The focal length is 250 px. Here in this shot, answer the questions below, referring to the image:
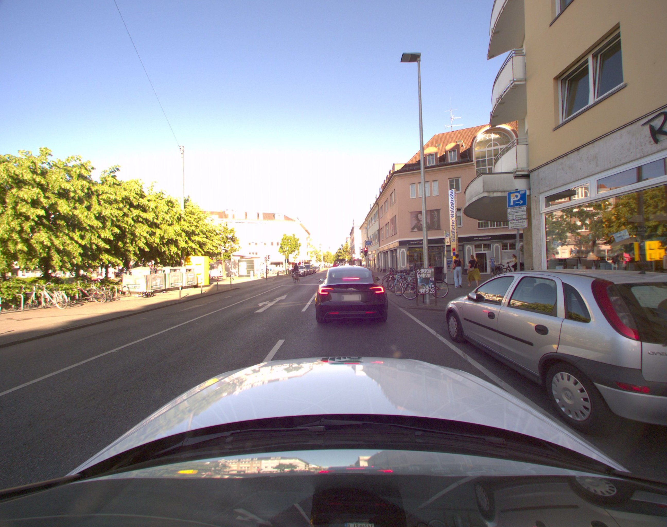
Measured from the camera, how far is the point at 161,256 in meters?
17.4

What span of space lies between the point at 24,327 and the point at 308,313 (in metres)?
8.33

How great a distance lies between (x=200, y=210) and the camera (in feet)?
72.6

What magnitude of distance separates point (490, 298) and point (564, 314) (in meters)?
1.28

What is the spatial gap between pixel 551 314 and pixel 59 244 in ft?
51.8

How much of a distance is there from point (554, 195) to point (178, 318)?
12810 millimetres

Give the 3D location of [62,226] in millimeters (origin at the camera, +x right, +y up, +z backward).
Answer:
(-12374, 1588, -11183)

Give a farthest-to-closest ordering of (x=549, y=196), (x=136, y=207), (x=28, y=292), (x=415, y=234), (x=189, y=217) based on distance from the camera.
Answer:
(x=415, y=234)
(x=189, y=217)
(x=136, y=207)
(x=28, y=292)
(x=549, y=196)

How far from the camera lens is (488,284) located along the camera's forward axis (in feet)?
12.6

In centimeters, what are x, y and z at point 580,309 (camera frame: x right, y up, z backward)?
(224, -43, -230)

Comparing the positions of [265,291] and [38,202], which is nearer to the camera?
[38,202]

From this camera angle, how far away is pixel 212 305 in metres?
10.7

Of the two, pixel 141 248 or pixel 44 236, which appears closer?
pixel 44 236

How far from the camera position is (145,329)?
21.5 ft

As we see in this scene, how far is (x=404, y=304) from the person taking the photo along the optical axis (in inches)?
351

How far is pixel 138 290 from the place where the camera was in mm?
14174

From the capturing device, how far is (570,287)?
2.46m

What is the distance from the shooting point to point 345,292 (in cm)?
582

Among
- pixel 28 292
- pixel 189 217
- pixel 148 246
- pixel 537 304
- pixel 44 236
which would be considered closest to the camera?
pixel 537 304

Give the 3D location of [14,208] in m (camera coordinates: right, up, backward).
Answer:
(-12.32, 2.03, -9.50)

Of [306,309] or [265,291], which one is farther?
[265,291]

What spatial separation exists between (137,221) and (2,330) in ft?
30.2

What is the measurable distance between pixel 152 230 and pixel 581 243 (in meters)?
20.6
